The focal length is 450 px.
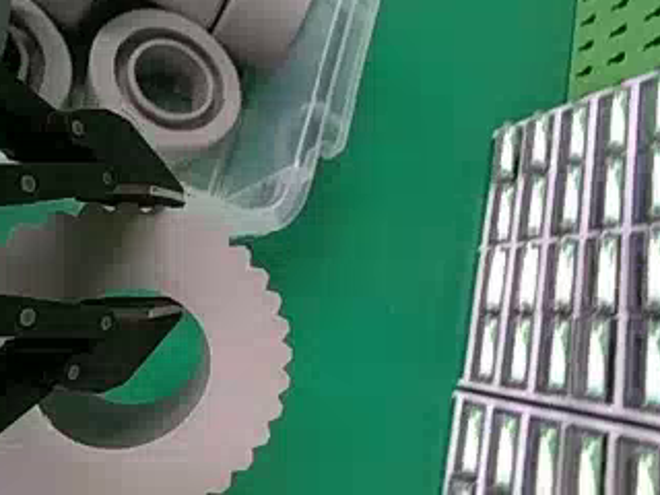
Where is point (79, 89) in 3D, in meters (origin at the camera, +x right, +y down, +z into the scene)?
(-0.173, -0.109, 0.321)

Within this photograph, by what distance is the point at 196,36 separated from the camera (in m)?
0.328

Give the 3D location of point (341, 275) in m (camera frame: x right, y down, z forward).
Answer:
(0.012, 0.027, 0.437)

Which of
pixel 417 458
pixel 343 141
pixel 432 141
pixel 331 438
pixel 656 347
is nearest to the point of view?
pixel 343 141

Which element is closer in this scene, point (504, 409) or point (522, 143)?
point (504, 409)

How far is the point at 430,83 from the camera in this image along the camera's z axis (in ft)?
1.730

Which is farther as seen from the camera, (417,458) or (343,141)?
(417,458)

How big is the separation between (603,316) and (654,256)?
0.066 meters

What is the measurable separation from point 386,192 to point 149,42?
0.852 ft

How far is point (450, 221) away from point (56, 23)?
403 millimetres

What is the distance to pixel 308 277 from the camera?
41.8 centimetres

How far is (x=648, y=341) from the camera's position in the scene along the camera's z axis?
0.336m

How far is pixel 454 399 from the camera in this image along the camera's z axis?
491mm

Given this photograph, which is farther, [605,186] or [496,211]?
[496,211]

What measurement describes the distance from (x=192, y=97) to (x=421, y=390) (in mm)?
358

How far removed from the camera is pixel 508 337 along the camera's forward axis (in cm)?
46.0

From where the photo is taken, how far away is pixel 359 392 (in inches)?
17.02

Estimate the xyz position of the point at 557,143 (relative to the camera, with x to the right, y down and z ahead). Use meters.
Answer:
(0.255, -0.117, 0.480)

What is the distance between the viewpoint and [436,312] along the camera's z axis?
0.493m

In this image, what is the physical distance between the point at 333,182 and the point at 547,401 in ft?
0.961

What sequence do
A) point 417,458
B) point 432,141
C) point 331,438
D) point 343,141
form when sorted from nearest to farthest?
1. point 343,141
2. point 331,438
3. point 417,458
4. point 432,141

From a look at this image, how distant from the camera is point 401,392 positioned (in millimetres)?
457

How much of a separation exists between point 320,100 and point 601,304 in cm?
30.0
